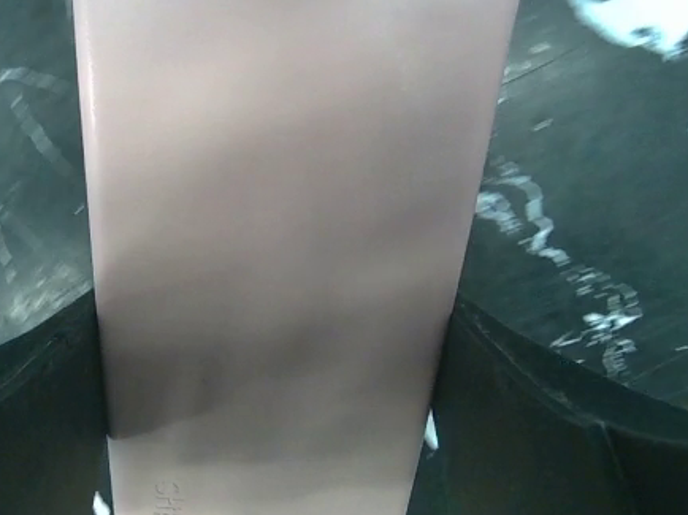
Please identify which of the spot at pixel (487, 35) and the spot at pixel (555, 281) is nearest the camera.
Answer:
the spot at pixel (487, 35)
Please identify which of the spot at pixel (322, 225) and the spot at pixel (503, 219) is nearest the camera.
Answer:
the spot at pixel (322, 225)
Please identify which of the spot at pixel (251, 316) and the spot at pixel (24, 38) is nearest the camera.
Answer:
the spot at pixel (251, 316)
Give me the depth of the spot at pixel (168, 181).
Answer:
approximately 103 millimeters
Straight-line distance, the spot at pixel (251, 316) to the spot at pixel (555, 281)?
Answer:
approximately 95 millimeters
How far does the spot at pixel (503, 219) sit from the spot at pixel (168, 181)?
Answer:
approximately 95 millimeters
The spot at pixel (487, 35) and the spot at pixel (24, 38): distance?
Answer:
approximately 109 millimeters
